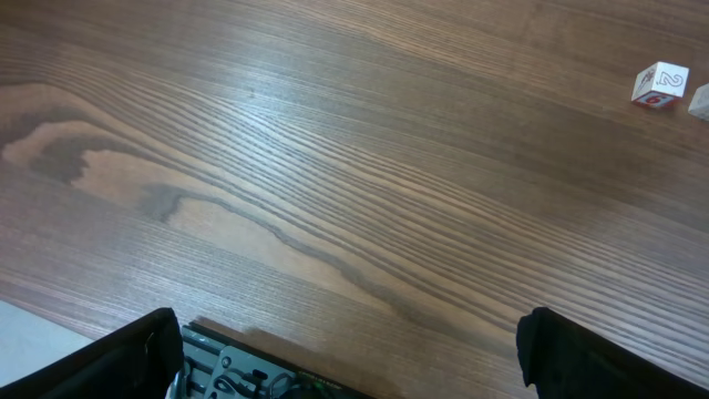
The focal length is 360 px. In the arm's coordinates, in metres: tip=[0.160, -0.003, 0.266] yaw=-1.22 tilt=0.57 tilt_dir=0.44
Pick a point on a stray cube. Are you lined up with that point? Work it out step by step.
Stray cube: pixel (660, 82)
Going straight down, the gripper lands at: (371, 264)
Gap right in the image: about 0.280 m
Gap up in the image: about 0.179 m
Image right, in the arm's axes = (cos(yaw), sin(yaw)) = (cos(-1.22), sin(-1.22)) = (0.344, -0.939)
Image up, in the arm's axes = (-sin(yaw), cos(yaw)) = (0.939, 0.344)
Move = gap right * image right + gap up * image up = 0.280 * (0.344, -0.939) + 0.179 * (0.939, 0.344) = (0.264, -0.201) m
Target = tip + move = (0.160, -0.003) + (0.264, -0.201) = (0.424, -0.204) m
Length of the move = sqrt(0.264^2 + (-0.201)^2) = 0.332 m
Lined up (within 0.02 m)? 0.332 >= 0.02, so no
